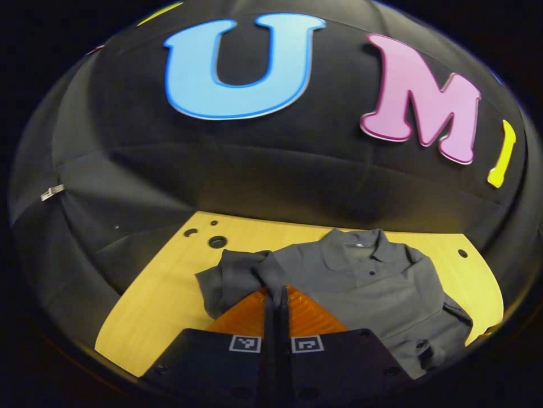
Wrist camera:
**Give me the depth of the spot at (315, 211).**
about 46.5 centimetres

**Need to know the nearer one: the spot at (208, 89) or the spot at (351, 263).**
the spot at (208, 89)

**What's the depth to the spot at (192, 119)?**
about 31.5 centimetres

